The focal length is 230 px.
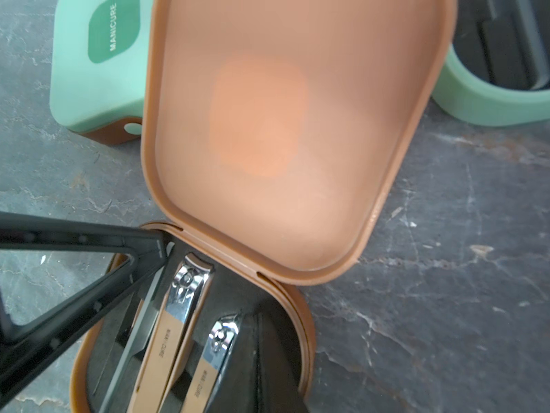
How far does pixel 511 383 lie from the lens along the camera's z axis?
90 millimetres

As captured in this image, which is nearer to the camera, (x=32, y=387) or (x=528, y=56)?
(x=528, y=56)

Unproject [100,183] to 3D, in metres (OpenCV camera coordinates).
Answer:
(-0.122, -0.015, 0.153)

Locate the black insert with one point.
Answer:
(248, 293)

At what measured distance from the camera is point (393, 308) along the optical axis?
0.333 feet

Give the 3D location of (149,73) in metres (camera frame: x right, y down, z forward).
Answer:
(-0.056, -0.055, 0.098)

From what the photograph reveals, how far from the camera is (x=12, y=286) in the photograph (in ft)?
0.535

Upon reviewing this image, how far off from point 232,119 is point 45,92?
209 mm

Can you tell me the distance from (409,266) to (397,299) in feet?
0.045

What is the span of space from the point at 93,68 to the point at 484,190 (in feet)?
0.690

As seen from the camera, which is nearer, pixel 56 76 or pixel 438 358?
pixel 438 358

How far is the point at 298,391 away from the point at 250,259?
1.82 inches

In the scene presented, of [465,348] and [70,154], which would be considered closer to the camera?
[465,348]

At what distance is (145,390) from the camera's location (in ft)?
0.357

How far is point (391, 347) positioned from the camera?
0.327ft

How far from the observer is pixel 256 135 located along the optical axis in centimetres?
9.4

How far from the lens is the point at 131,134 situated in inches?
5.63

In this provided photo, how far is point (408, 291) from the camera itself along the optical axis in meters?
0.101
